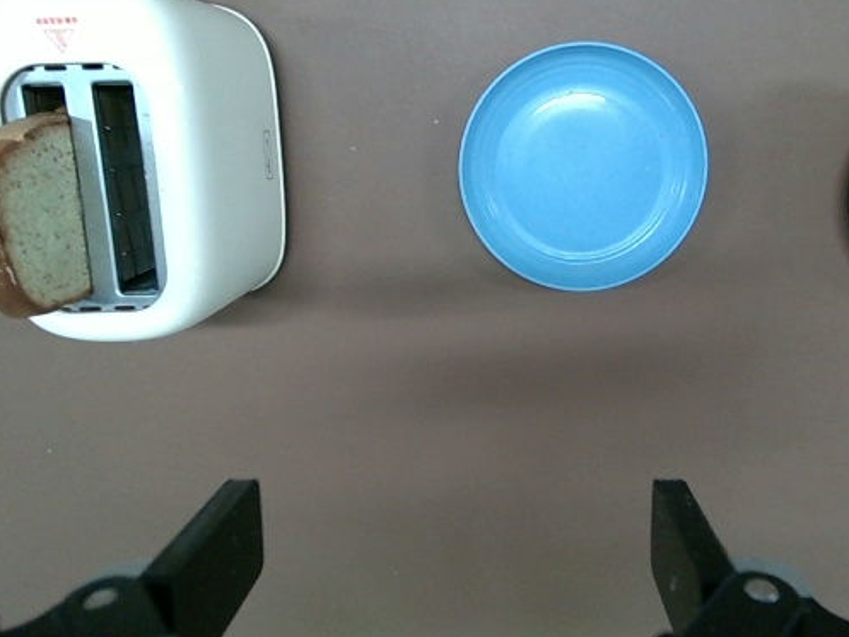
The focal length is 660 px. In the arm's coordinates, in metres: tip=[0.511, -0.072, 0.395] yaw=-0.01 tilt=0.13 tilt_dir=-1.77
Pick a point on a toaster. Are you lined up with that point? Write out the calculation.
Toaster: pixel (159, 74)
Spot straight below the gripper: (499, 214)
Error right in the image ≈ -0.193 m
Error up in the image ≈ 0.114 m
Image right, in the arm's axes = (cos(yaw), sin(yaw)) = (cos(-0.01), sin(-0.01)) = (1.000, -0.010)
Image up, in the arm's axes = (-sin(yaw), cos(yaw)) = (0.010, 1.000)
Move = error right × image right + error up × image up = -0.193 × (1.000, -0.010) + 0.114 × (0.010, 1.000) = (-0.192, 0.116) m
Goal = tip + move = (0.511, -0.072) + (-0.192, 0.116) = (0.319, 0.044) m
Distance to move = √((-0.192)² + 0.116²) = 0.224 m
Lined up (within 0.02 m)? 0.224 ≥ 0.02, so no
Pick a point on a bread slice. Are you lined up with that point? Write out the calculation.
Bread slice: pixel (14, 180)
Spot straight below the gripper: (499, 214)
Error right in the image ≈ -0.248 m
Error up in the image ≈ 0.061 m
Image right, in the arm's axes = (cos(yaw), sin(yaw)) = (cos(-0.01), sin(-0.01)) = (1.000, -0.010)
Image up, in the arm's axes = (-sin(yaw), cos(yaw)) = (0.010, 1.000)
Move = error right × image right + error up × image up = -0.248 × (1.000, -0.010) + 0.061 × (0.010, 1.000) = (-0.247, 0.063) m
Goal = tip + move = (0.511, -0.072) + (-0.247, 0.063) = (0.264, -0.009) m
Distance to move = √((-0.247)² + 0.063²) = 0.255 m
Lined up (within 0.02 m)? 0.255 ≥ 0.02, so no
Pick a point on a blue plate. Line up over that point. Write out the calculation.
Blue plate: pixel (585, 149)
Spot straight below the gripper: (499, 214)
Error right in the image ≈ 0.071 m
Error up in the image ≈ 0.052 m
Image right, in the arm's axes = (cos(yaw), sin(yaw)) = (cos(-0.01), sin(-0.01)) = (1.000, -0.010)
Image up, in the arm's axes = (-sin(yaw), cos(yaw)) = (0.010, 1.000)
Move = error right × image right + error up × image up = 0.071 × (1.000, -0.010) + 0.052 × (0.010, 1.000) = (0.072, 0.051) m
Goal = tip + move = (0.511, -0.072) + (0.072, 0.051) = (0.583, -0.021) m
Distance to move = √(0.072² + 0.051²) = 0.088 m
Lined up to begin with (within 0.02 m)? 0.088 ≥ 0.02, so no
